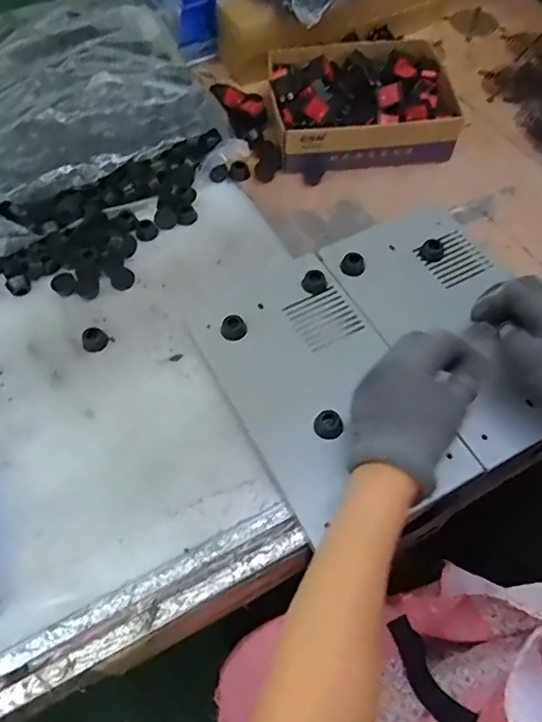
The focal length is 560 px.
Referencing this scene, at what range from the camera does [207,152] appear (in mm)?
645

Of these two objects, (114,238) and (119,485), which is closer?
(119,485)

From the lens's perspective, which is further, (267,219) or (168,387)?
(267,219)

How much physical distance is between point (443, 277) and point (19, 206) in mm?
451

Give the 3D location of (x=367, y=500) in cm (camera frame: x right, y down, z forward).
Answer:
(6.9, 10.0, 39.9)

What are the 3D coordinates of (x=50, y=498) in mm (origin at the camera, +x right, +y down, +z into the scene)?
(-187, 117, 472)

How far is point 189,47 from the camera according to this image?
2.563 feet

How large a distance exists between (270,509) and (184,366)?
15.9 cm

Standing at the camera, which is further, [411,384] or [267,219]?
[267,219]

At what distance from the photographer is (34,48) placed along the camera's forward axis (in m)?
0.656

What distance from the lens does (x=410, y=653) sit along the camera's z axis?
516 millimetres

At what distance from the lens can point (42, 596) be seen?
43.4cm

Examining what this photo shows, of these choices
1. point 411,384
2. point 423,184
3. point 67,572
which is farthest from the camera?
point 423,184

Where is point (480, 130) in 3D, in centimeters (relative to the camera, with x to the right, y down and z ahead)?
(25.9, -28.6, 68.7)

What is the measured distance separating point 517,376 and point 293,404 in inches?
7.61

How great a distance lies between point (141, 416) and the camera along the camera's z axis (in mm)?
510

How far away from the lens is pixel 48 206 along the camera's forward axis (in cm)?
59.7

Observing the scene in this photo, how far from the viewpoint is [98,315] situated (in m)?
0.560

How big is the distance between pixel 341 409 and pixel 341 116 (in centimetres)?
39.1

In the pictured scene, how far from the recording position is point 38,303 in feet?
1.859

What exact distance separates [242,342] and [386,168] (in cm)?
29.5

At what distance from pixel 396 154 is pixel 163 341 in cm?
35.4

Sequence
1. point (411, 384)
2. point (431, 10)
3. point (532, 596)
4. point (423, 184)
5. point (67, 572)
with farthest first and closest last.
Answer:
point (431, 10) > point (423, 184) > point (532, 596) > point (67, 572) > point (411, 384)
